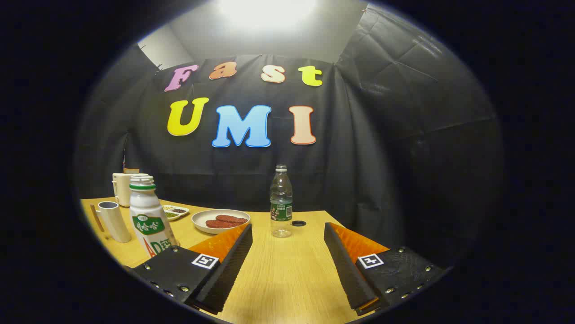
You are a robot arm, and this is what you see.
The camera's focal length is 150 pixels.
### Next, the distance between the small dark disc near <298, 223> and the table near <287, 270>.
273 mm

### Next, the distance between the small dish near <175, 211> and the spot at pixel <405, 123>.
1092 mm

### Next, the distance between the spot at pixel <380, 142> and the spot at pixel <332, 217>.
519 mm

